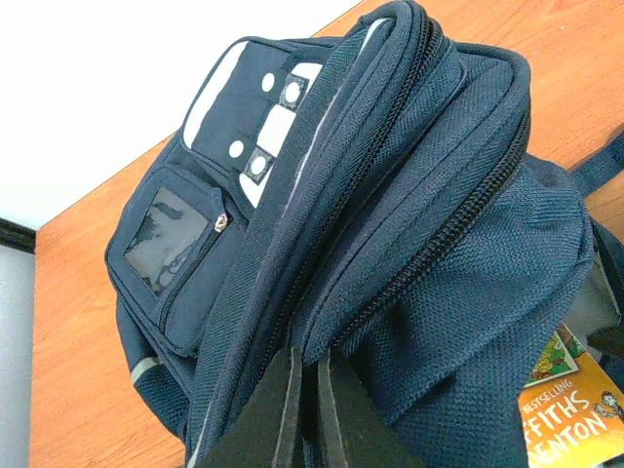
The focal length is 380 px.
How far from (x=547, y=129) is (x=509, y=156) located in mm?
309

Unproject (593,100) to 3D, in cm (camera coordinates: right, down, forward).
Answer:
(25.5, -12.1, 33.8)

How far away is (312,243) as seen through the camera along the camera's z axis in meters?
0.103

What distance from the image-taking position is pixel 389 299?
94mm

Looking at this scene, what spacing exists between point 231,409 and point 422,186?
7.5 centimetres

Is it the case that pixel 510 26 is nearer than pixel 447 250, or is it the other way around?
pixel 447 250

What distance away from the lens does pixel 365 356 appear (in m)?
0.100

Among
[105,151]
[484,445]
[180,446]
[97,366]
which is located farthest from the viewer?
[105,151]

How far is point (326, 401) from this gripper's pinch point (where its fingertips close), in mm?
26

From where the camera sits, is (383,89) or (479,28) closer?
(383,89)

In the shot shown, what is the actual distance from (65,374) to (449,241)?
1.758ft

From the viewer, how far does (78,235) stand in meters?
0.577

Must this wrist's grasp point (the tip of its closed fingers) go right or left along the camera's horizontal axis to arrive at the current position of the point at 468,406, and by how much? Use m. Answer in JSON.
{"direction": "right", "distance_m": 0.035}

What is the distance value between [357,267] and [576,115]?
35.8 centimetres

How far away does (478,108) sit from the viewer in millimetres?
100

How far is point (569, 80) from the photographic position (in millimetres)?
354

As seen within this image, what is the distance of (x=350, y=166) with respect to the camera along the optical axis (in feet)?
0.334

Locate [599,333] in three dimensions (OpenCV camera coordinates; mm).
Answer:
(154, 52, 200)

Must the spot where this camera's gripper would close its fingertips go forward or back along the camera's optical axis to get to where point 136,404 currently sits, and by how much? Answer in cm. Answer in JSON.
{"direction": "forward", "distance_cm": 31.6}

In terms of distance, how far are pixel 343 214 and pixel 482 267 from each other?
0.039 metres

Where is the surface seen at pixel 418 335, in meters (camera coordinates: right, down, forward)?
(0.027, 0.025, 0.095)

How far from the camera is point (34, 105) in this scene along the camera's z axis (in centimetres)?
48.8

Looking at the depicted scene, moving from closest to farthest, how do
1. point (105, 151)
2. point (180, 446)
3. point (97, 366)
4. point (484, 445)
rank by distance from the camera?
point (484, 445), point (180, 446), point (97, 366), point (105, 151)

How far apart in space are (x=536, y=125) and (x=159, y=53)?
0.448 metres

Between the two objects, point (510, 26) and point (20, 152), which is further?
point (20, 152)

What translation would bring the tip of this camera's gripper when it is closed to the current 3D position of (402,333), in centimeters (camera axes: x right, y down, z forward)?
(2.3, -0.9, 0.2)

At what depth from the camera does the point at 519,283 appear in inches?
3.83
